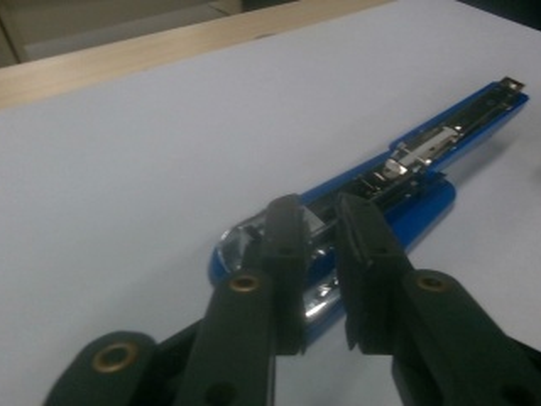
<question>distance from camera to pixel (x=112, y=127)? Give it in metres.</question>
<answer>Maybe 0.230 m.</answer>
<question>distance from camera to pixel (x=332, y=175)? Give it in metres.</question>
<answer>Maybe 0.212 m.</answer>
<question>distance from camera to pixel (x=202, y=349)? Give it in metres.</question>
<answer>Maybe 0.057 m.</answer>
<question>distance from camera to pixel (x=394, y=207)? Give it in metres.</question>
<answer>Maybe 0.172 m.</answer>
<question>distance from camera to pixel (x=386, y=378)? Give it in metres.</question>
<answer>Maybe 0.137 m.</answer>
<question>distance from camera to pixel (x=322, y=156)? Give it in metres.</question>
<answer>Maybe 0.224 m.</answer>
